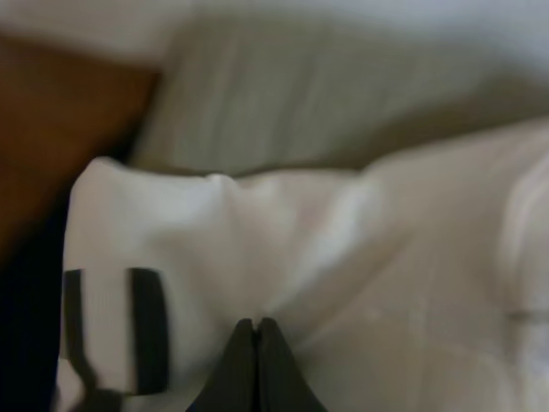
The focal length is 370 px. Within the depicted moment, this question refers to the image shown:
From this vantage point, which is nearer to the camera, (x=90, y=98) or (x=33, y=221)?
(x=33, y=221)

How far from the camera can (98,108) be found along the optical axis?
0.203 metres

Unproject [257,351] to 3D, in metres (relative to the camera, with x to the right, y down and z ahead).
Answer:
(-0.003, 0.030, 0.075)

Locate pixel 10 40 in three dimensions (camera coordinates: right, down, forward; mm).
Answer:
(-169, -106, 230)

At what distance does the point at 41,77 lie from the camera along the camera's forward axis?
214mm

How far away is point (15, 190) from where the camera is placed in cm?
17.9

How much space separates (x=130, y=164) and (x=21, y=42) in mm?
129

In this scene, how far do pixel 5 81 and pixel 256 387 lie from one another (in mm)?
237

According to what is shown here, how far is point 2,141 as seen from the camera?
0.633ft

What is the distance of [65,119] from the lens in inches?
7.85

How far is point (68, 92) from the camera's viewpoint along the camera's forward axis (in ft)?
0.684

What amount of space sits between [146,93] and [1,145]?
0.082 metres

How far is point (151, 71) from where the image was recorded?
21.6 cm

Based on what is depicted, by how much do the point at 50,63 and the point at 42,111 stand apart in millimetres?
39

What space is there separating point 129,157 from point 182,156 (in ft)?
0.087

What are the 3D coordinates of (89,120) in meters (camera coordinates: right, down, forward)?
(-0.101, -0.047, 0.199)

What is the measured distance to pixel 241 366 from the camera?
0.069 metres

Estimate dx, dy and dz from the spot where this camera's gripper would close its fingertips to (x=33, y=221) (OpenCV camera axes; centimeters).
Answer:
(-11.0, -2.7, 7.6)

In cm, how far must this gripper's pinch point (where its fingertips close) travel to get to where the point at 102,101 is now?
17.1

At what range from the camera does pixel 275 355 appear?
72 mm

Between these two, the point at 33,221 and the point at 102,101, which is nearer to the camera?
the point at 33,221
